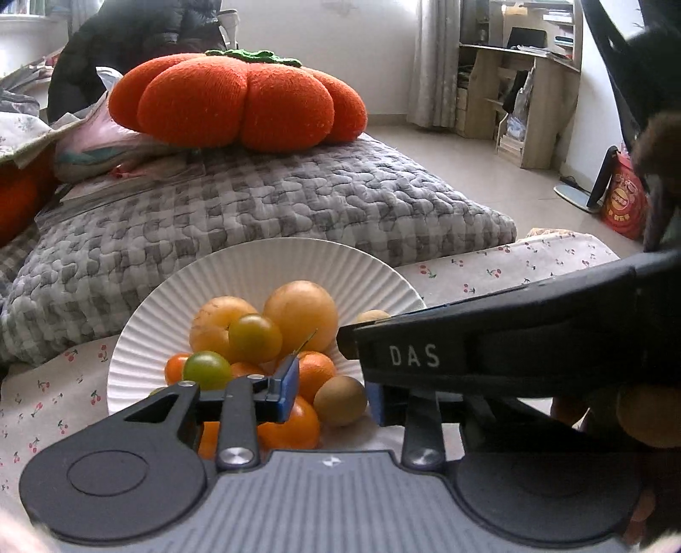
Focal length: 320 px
what is distance of the surface at (419, 39) to the camera
(Unit: inches) A rough figure will do.
Answer:
61 inches.
what is distance of the surface at (518, 117) to the camera
(Unit: inches) A rough figure will do.
Answer:
54 inches.
what is distance of the surface at (305, 334) to the camera
(Unit: inches) A rough figure will do.
Answer:
8 inches.
what is distance of the surface at (367, 79) to the camera
(Unit: inches) A rough figure will do.
Answer:
73 inches.
what is distance of the surface at (348, 380) to the camera
(Unit: inches) A rough figure will do.
Answer:
6 inches.
what is distance of the surface at (336, 226) to the camera
(Unit: inches) A rough figure will do.
Answer:
11 inches.
Determine whether the surface at (556, 424) is positioned at a distance of less than 5.7 inches from the camera. Yes or no?
Answer:
Yes.
